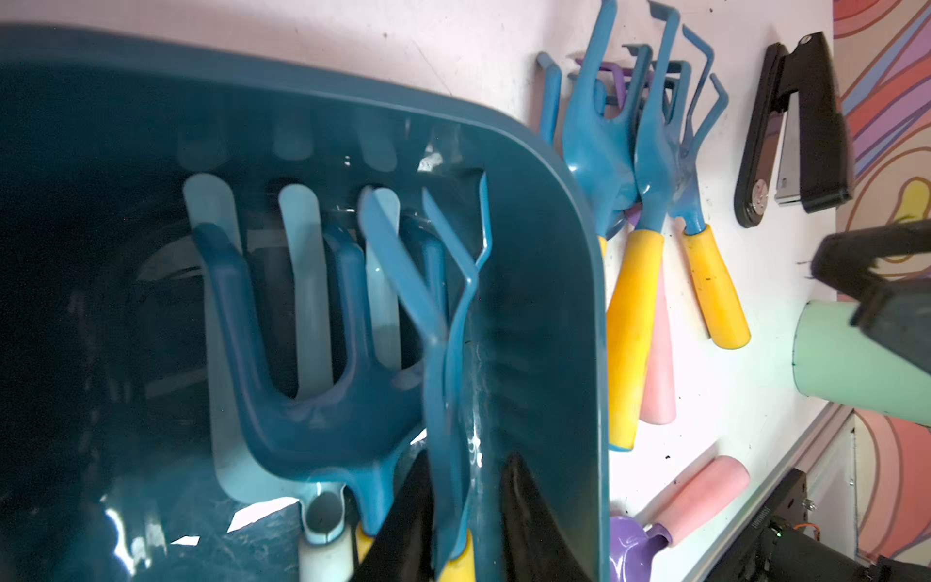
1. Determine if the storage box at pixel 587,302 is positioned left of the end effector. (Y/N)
N.
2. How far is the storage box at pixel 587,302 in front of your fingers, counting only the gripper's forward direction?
3.2 cm.
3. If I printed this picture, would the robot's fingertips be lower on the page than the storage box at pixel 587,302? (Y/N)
Y.
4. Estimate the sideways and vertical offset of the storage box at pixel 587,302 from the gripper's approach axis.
Right 4.0 cm, then up 3.4 cm.
